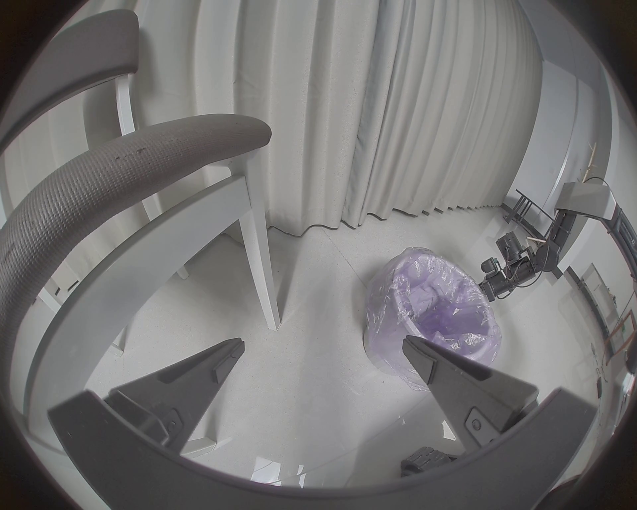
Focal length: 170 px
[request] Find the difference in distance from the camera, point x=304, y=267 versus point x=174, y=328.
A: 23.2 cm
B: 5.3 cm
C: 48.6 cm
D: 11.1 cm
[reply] A
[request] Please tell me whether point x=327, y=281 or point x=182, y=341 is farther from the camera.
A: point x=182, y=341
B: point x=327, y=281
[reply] B
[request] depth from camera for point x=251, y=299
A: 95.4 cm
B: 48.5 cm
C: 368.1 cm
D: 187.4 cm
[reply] B
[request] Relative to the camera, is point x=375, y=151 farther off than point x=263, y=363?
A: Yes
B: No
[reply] A
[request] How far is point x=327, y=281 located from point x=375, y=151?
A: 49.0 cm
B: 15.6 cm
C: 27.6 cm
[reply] A
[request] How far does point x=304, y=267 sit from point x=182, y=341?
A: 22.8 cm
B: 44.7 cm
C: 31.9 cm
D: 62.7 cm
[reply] B
